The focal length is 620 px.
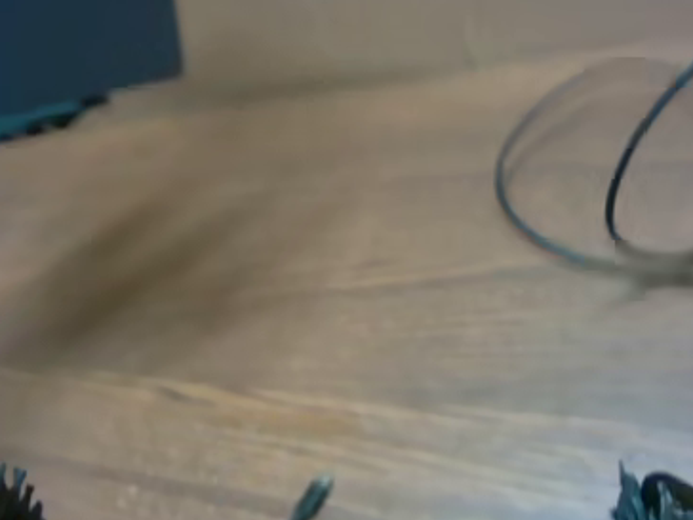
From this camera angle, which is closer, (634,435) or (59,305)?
(634,435)

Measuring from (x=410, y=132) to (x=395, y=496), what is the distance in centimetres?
34.3

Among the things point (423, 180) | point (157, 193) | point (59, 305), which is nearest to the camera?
point (423, 180)

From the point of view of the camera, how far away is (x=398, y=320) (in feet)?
1.44

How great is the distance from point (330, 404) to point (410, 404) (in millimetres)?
55

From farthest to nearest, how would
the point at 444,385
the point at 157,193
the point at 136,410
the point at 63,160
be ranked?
1. the point at 63,160
2. the point at 157,193
3. the point at 136,410
4. the point at 444,385

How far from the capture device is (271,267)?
1.714ft

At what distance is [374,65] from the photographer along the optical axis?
65.3cm

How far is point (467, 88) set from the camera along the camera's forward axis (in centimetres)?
59.7

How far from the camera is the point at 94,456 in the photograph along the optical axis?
45.2 cm

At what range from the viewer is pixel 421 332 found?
0.43 meters

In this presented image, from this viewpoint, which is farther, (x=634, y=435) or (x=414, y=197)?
(x=414, y=197)

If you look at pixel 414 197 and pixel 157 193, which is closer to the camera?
pixel 414 197

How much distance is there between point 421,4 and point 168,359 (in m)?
0.40

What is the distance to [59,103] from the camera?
0.29 metres

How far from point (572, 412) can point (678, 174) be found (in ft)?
0.66

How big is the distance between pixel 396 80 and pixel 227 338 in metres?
0.33

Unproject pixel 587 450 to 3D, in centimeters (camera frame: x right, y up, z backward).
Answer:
(13.1, -10.4, -33.6)

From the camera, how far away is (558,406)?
0.36m

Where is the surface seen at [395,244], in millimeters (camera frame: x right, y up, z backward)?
(38, 12, -491)

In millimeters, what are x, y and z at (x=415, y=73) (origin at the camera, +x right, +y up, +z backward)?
(71, 192, -644)

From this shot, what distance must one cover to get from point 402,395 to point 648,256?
18.4 cm

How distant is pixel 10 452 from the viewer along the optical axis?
484mm
